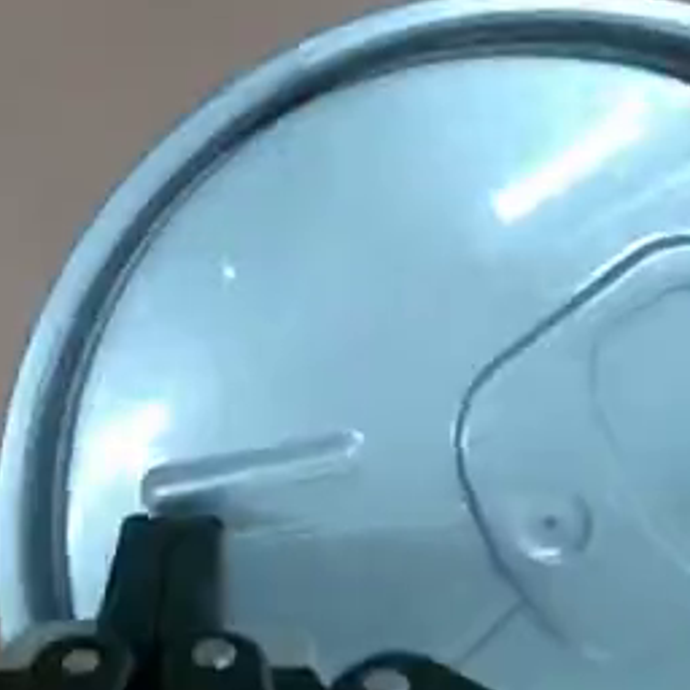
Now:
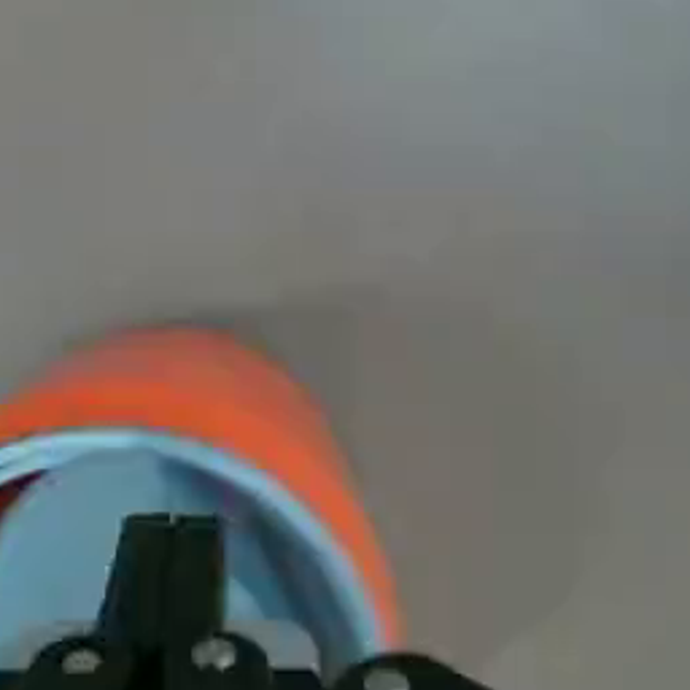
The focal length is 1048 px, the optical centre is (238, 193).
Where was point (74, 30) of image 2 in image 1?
out of view
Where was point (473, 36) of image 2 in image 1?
out of view
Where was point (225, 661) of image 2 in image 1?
on the gripper
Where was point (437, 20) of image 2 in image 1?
out of view
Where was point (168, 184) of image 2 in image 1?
out of view
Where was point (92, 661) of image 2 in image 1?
on the gripper
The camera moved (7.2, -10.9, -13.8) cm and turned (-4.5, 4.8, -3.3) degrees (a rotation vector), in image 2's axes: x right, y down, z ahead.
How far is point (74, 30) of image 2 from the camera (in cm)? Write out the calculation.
In image 1: out of view, so can't triangulate
Depth ≈ 50.6 cm
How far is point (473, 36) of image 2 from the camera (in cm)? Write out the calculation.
In image 1: out of view, so can't triangulate
Depth ≈ 50.4 cm
